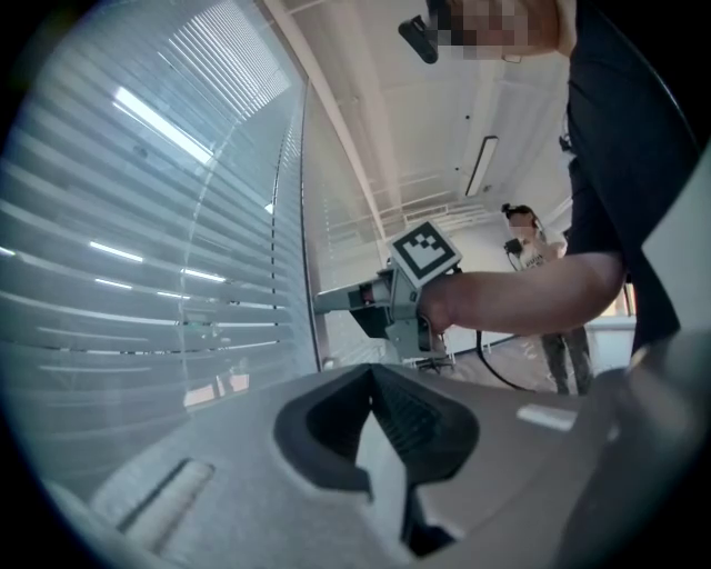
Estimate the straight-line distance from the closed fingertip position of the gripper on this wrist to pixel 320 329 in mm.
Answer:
171

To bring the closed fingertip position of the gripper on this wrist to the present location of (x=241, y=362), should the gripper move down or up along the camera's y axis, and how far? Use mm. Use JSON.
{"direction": "down", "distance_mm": 28}

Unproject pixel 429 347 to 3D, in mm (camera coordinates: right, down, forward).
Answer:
(82, 78, 180)

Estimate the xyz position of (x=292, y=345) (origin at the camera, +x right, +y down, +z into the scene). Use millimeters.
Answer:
(-89, 87, 209)

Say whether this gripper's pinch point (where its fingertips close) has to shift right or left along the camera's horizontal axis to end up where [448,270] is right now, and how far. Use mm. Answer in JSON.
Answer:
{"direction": "right", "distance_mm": 89}

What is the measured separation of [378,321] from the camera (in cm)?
23.3

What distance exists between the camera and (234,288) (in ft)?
0.501

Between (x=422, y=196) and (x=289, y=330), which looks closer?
(x=289, y=330)

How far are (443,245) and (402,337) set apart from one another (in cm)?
11.5

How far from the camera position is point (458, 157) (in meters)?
2.152

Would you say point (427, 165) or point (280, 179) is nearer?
point (280, 179)

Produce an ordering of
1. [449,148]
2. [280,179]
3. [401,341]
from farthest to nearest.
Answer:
1. [449,148]
2. [280,179]
3. [401,341]

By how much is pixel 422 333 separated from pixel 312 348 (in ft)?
0.524

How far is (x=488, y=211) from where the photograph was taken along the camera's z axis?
9.248 ft

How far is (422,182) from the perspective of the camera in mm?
2714

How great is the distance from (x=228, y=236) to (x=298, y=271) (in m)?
0.122

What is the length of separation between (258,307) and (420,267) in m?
0.186

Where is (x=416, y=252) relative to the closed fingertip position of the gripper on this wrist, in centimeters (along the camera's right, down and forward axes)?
(5.3, -8.3, 6.3)

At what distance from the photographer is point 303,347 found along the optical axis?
0.226 meters

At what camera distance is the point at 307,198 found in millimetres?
350

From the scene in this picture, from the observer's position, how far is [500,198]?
9.005 feet

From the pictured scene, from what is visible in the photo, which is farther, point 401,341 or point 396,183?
point 396,183

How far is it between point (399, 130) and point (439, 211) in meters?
1.804

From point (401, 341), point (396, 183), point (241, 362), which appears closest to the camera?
point (241, 362)

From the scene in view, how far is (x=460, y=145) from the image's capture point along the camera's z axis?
6.331 ft

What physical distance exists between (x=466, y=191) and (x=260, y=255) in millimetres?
3075

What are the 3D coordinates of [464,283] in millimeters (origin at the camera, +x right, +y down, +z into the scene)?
(121, 4, 173)
